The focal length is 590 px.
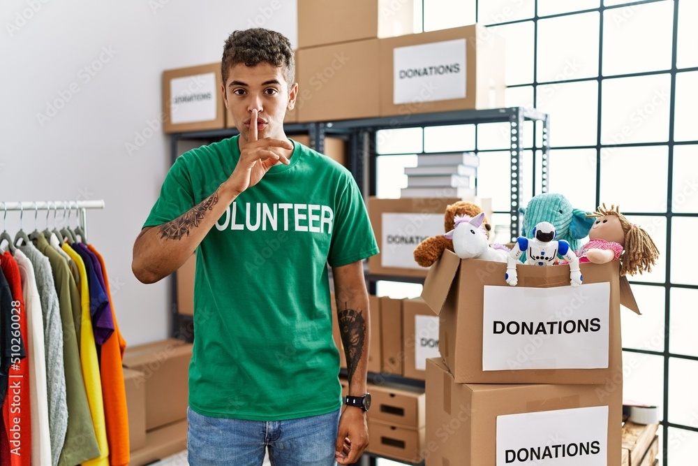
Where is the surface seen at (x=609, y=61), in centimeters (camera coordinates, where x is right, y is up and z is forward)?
(112, 74, 255)

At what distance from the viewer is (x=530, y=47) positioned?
8.99 feet

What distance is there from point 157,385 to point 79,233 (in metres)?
1.06

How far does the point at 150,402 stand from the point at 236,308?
68.4 inches

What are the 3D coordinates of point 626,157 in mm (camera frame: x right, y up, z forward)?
(1185, 322, 2531)

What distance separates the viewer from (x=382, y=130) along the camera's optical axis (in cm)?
302

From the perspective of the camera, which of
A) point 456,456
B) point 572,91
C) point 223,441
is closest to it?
point 223,441

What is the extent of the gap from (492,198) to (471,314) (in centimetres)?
143

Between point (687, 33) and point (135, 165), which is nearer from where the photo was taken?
point (687, 33)

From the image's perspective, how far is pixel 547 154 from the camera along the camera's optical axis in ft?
7.91

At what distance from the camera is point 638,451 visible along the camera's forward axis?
1.82m

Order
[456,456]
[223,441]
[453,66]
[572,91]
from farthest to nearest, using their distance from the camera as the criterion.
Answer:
[572,91]
[453,66]
[456,456]
[223,441]

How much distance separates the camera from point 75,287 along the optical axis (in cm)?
178

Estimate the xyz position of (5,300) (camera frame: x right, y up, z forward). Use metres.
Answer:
(-0.93, -0.18, 1.61)

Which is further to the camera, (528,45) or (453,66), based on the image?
(528,45)

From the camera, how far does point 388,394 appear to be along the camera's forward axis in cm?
243

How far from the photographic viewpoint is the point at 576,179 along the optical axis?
2.65m

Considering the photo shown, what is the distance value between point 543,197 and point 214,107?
1925 millimetres

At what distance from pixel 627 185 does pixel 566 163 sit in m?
0.28

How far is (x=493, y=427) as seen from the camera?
1.40 metres

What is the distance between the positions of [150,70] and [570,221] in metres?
2.37

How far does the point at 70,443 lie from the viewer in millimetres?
1721
